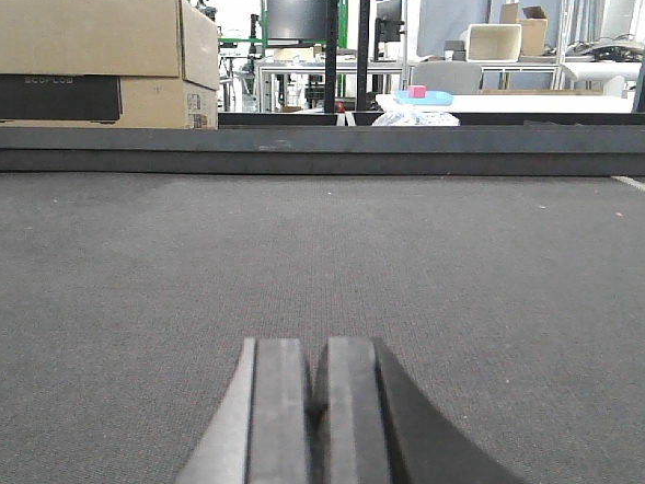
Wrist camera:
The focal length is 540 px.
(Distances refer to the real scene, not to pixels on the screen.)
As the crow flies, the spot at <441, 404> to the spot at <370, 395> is 11.5 inches.
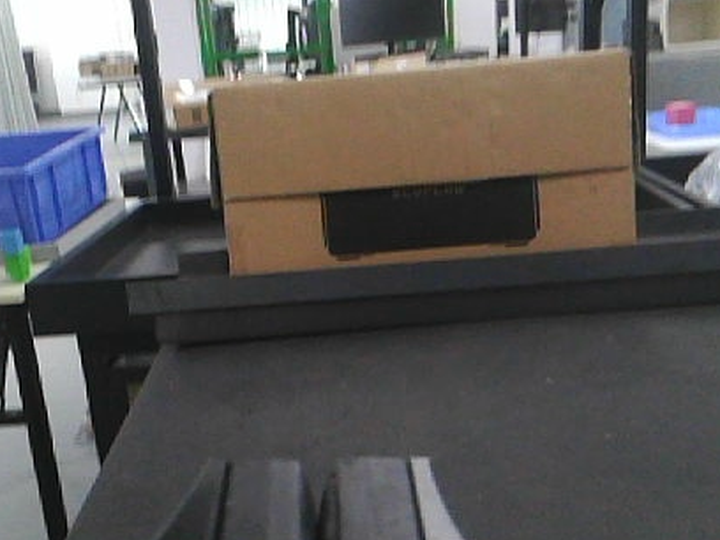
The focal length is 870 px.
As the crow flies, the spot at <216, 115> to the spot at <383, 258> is 9.7 inches.
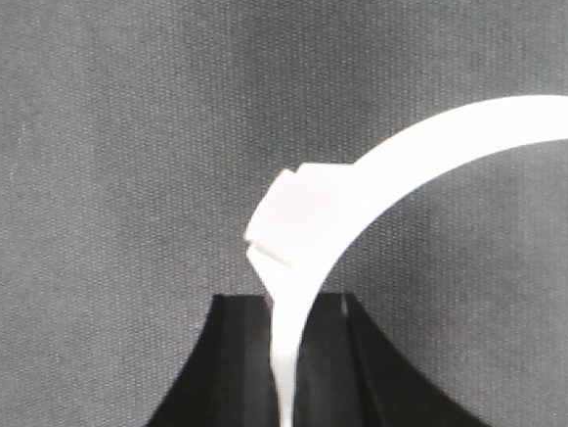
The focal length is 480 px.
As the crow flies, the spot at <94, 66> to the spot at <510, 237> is 7.4 inches.
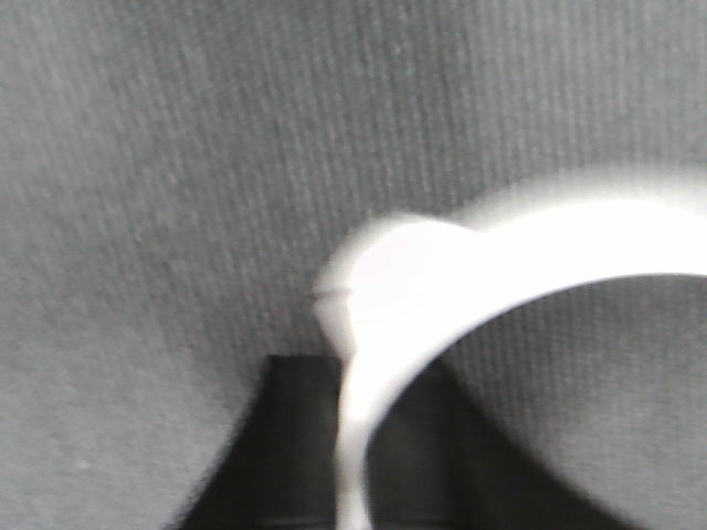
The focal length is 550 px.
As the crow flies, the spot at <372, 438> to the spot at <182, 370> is 2.4 inches.
